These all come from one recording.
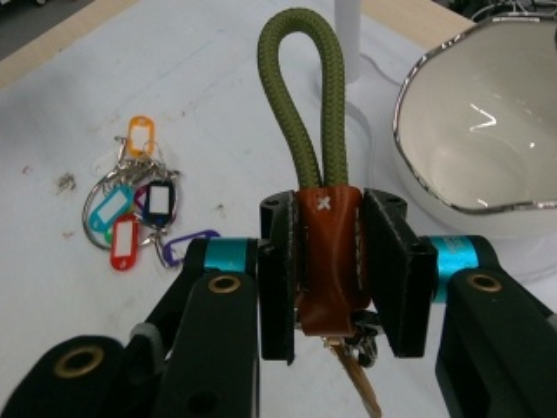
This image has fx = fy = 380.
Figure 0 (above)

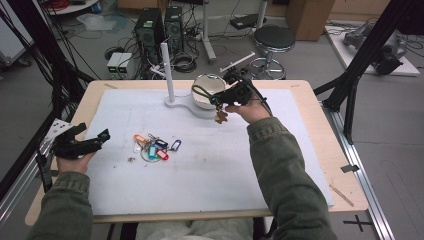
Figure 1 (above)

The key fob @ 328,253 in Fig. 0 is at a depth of 9.9 centimetres.
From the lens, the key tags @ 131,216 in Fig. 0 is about 31.7 centimetres away.
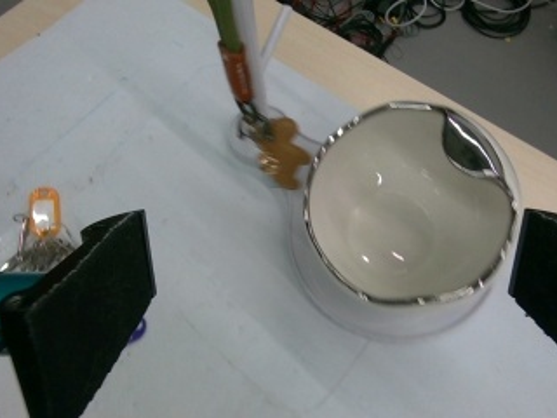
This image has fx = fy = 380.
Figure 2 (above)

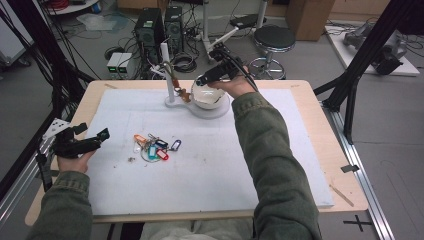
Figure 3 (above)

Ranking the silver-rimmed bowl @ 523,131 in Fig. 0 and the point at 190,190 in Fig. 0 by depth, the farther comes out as the point at 190,190 in Fig. 0.
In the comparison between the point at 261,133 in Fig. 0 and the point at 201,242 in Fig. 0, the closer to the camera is the point at 201,242 in Fig. 0.
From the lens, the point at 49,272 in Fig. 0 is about 32.0 centimetres away.
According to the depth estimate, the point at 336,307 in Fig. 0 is 9.6 centimetres from the camera.
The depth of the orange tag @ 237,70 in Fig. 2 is 25.3 centimetres.
